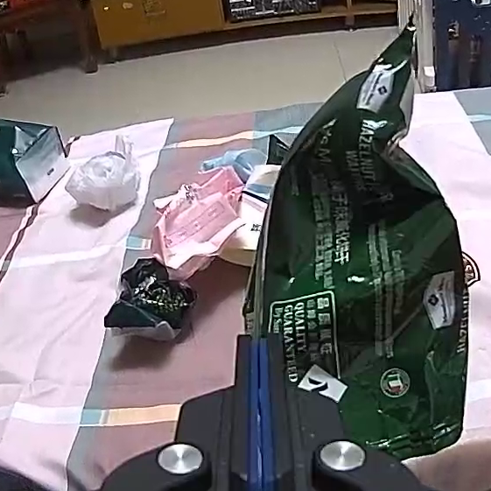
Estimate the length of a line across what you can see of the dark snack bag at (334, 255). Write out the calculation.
Physical size ≈ 5.8 cm
Edges: (255, 271), (457, 232)
Apparent size = √((457 − 255)² + (271 − 232)²) = 206 px
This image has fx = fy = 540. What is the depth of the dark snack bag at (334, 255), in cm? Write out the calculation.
Distance = focal length × physical size / apparent size = 540 × 5.8 / 206 = 15.2 cm
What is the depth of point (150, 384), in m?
0.399
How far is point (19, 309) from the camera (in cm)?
48.4
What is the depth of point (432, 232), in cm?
14.4
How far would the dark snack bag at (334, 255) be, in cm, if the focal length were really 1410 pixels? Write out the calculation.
Distance = focal length × physical size / apparent size = 1410 × 5.8 / 206 = 39.7 cm
